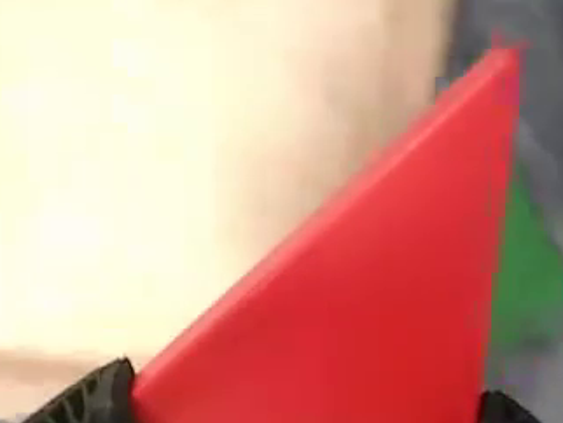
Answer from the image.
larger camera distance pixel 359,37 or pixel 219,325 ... pixel 359,37
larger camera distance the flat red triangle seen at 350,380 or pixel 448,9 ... pixel 448,9
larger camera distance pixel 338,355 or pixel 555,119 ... pixel 555,119
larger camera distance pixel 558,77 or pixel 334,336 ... pixel 558,77
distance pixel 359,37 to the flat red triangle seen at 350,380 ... 6.7 cm
